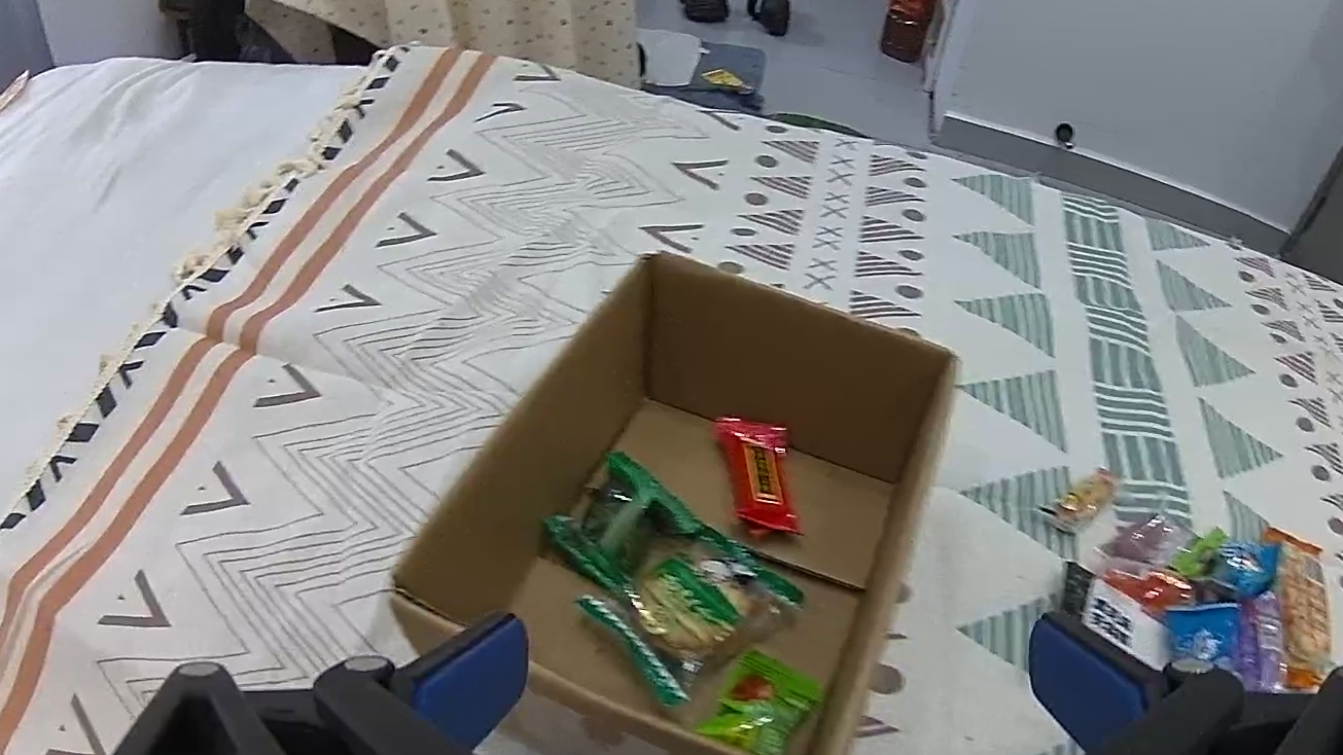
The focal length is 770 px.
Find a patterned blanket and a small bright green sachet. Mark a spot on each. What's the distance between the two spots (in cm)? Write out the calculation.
Patterned blanket: at (1151, 262), depth ≈ 58.2 cm
Small bright green sachet: at (761, 705), depth ≈ 27.7 cm
Difference across the image ≈ 40.5 cm
Depth difference = 58.2 - 27.7 = 30.5 cm
Distance = sqrt(difference across the image^2 + depth difference^2) = sqrt(40.5^2 + 30.5^2) = 50.7 cm
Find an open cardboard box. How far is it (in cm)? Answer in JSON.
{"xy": [897, 408], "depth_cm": 35.2}
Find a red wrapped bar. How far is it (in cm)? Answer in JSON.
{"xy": [757, 475], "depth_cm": 35.8}
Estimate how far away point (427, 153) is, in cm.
55.1
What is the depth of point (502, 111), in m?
0.59
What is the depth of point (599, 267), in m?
0.49
